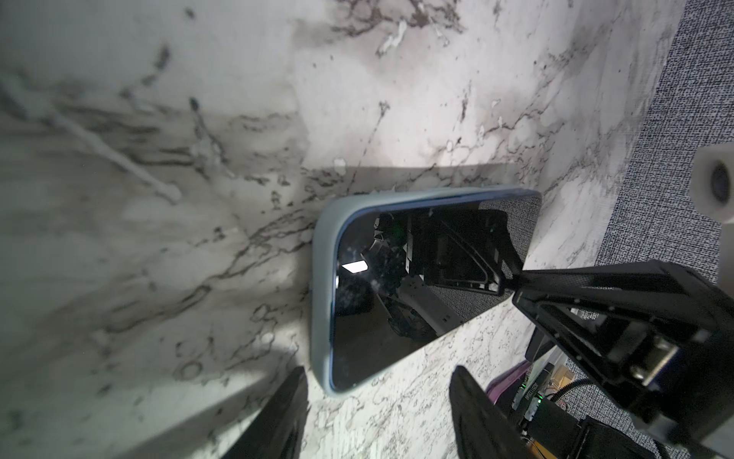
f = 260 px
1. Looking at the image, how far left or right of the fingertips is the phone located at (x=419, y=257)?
0.019 metres right
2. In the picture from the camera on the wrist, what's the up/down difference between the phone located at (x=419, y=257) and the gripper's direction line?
0.032 metres up
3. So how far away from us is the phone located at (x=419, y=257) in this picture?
0.107 metres
